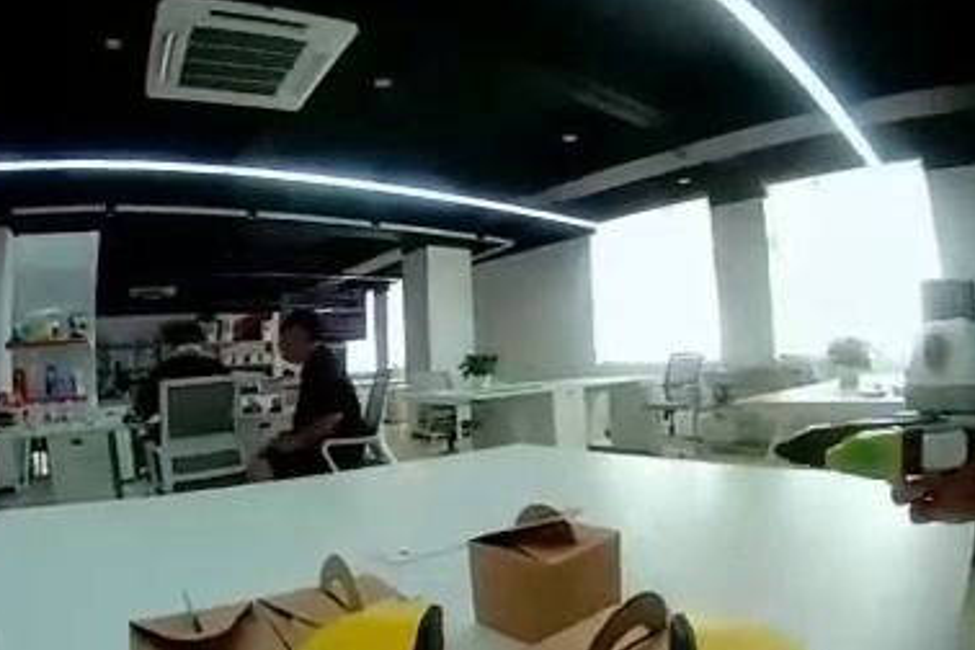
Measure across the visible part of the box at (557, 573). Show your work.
Actual size ≈ 13.1 cm
Edge pixels: (470, 573), (620, 573)
Apparent size = 620 - 470 = 150 px
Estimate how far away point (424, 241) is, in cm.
583.1
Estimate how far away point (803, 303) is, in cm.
431.3
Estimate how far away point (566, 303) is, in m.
5.695
